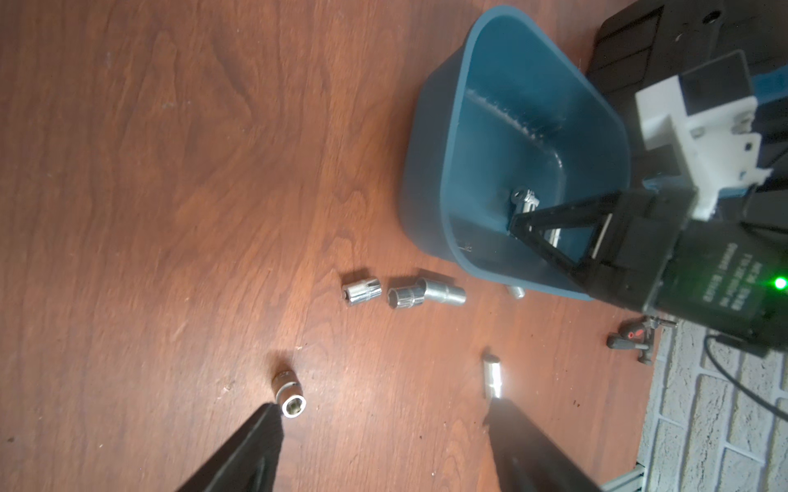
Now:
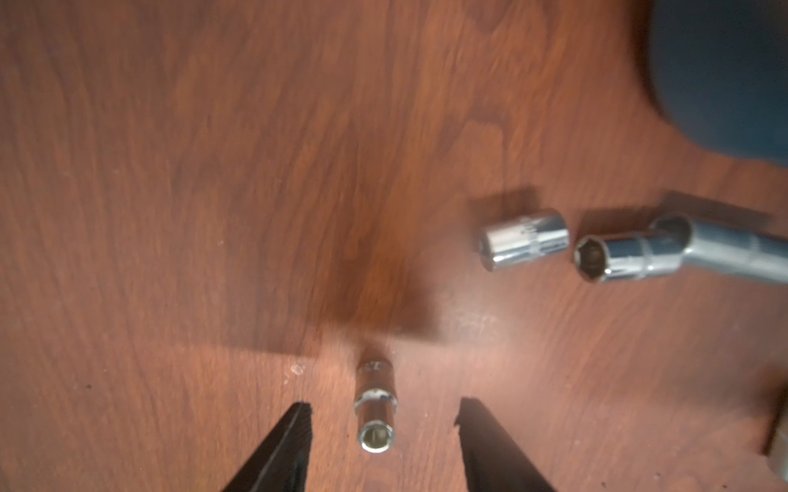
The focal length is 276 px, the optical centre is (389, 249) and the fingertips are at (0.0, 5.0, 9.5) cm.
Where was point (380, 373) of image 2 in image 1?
[290, 377]
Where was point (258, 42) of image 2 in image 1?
[233, 194]
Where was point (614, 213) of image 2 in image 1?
[400, 278]
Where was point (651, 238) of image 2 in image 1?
[413, 288]
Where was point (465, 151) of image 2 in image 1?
[335, 250]
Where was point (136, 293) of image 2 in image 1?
[103, 340]
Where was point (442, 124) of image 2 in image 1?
[324, 238]
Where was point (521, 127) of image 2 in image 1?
[359, 240]
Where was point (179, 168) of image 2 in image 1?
[167, 253]
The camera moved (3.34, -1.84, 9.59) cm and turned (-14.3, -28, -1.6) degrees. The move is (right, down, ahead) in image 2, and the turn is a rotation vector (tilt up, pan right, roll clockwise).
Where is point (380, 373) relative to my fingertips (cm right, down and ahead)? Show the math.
In image 1: (290, 377)
Lens distortion: small
Without the rotation = (290, 377) rotated by (14.3, 28, 1.6) degrees = (430, 295)
Shift in y = 295 - 373 = -78 px
Pixels from centre = 295 - 249 = 46 px
Depth = (focal length * move down - pixels from centre * move ahead) / shift = (276 * (-1.84) - 46 * 9.59) / (-78) = (-507.84 - 441.14) / (-78) = -948.98 / (-78) = 12.2 cm
Right of the camera ~ -0.4 cm
Down from the camera ~ 5.1 cm
Offset = (right, down, depth) - fingertips = (-0.4, 5.1, 12.2) - (0.0, 5.0, 9.5) = (-0.4, 0.1, 2.7) cm
Would closing now pinch that exact spot? no
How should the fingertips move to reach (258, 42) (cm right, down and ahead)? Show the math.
In image 1: (233, 194)
Lens distortion: small
Without the rotation = (233, 194) rotated by (14.3, 28, 1.6) degrees = (379, 127)
Shift in x = 379 - 258 = 121 px
Pixels from centre = 379 - 389 = -10 px
Depth = (focal length * move right - pixels from centre * move ahead) / shift = (276 * 3.34 - (-10) * 9.59) / 121 = (921.84 - (-95.9)) / 121 = 1017.74 / 121 = 8.4 cm
Right of the camera ~ -4.0 cm
Down from the camera ~ -5.9 cm
Offset = (right, down, depth) - fingertips = (-4.0, -5.9, 8.4) - (0.0, 5.0, 9.5) = (-4.0, -10.9, -1.1) cm
Would closing now pinch that exact spot? no
